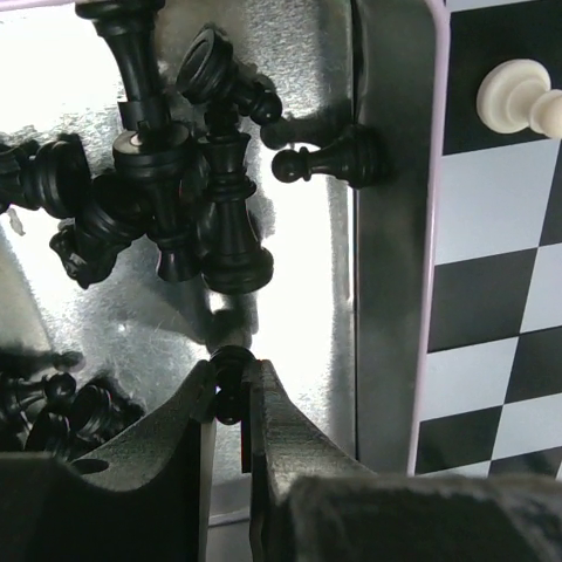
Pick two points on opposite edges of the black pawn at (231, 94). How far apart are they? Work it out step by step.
Actual size ≈ 2.3 cm
Opposite edges: (188, 51), (263, 126)
Size in pixels = √((263 − 188)² + (126 − 51)²) = 106 px
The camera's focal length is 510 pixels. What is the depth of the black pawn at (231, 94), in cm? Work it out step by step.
Distance from the camera = focal length × actual size / size in pixels = 510 × 2.3 / 106 = 11.1 cm
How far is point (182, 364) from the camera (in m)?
0.164
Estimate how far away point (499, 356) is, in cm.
16.3
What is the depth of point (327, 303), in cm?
15.6
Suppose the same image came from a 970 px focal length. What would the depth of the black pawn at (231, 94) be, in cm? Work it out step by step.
Distance from the camera = focal length × actual size / size in pixels = 970 × 2.3 / 106 = 21.0 cm
